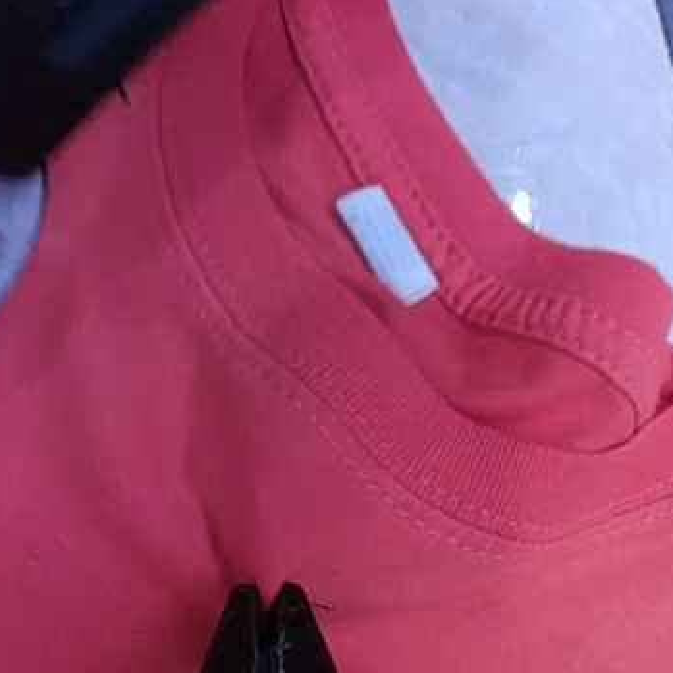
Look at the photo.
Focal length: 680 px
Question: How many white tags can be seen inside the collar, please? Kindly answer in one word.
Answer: One

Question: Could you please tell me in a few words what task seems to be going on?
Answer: Handling or folding a shirt

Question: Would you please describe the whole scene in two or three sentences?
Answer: A red garment with a ribbed round neckline and a small white tag inside its collar fills most of the view. The dark tips of a gripper reach in from the bottom edge and touch or pinch the fabric. A pale, shiny surface shows at the upper right, and a dark object is at the upper left.

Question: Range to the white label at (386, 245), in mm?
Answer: 141 millimetres

